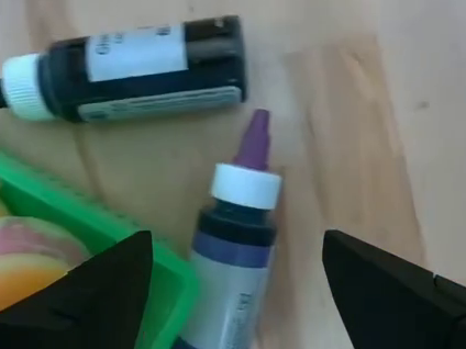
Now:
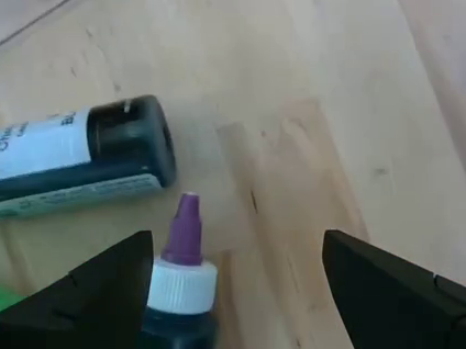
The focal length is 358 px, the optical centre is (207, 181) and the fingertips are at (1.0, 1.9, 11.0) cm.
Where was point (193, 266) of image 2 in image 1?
[261, 171]
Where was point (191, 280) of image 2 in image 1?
[259, 182]
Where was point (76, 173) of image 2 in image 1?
[170, 81]
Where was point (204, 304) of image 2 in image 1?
[269, 203]
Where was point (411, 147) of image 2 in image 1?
[453, 86]
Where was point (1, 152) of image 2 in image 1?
[102, 55]
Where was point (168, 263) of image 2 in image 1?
[242, 167]
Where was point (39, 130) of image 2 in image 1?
[137, 38]
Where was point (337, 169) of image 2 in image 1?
[385, 100]
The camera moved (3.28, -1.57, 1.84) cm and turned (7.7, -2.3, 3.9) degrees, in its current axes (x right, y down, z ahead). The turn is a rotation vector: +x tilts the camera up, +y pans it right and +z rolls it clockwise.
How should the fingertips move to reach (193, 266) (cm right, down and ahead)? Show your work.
Same point in image 1: (261, 171)
Lens distortion: small
Without the rotation = (261, 171) rotated by (-7.7, 2.3, -3.9) degrees = (277, 215)
Shift in x = 277 - 193 = 84 px
Pixels from centre = 277 - 207 = 70 px
Depth = (focal length × move right - pixels from centre × move ahead) / shift = (358 × 3.28 - 70 × 1.84) / 84 = (1174.24 - 128.8) / 84 = 1045.44 / 84 = 12.4 cm
Right of the camera = (x - centre x) × depth / focal length = (193 - 207) × 12.4 / 358 = -0.5 cm
Down from the camera = (y - centre y) × depth / focal length = (266 - 181) × 12.4 / 358 = 2.9 cm
Offset = (right, down, depth) - fingertips = (-0.5, 2.9, 12.4) - (1.0, 1.9, 11.0) = (-1.5, 1.0, 1.4) cm
Between the fingers? maybe
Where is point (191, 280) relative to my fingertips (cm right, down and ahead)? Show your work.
Same point in image 1: (259, 182)
Lens distortion: small
Without the rotation = (259, 182) rotated by (-7.7, 2.3, -3.9) degrees = (276, 226)
Shift in x = 276 - 191 = 85 px
Pixels from centre = 276 - 207 = 69 px
Depth = (focal length × move right - pixels from centre × move ahead) / shift = (358 × 3.28 - 69 × 1.84) / 85 = (1174.24 - 126.96) / 85 = 1047.28 / 85 = 12.3 cm
Right of the camera = (x - centre x) × depth / focal length = (191 - 207) × 12.3 / 358 = -0.5 cm
Down from the camera = (y - centre y) × depth / focal length = (280 - 181) × 12.3 / 358 = 3.4 cm
Offset = (right, down, depth) - fingertips = (-0.5, 3.4, 12.3) - (1.0, 1.9, 11.0) = (-1.5, 1.5, 1.3) cm
Between the fingers? no
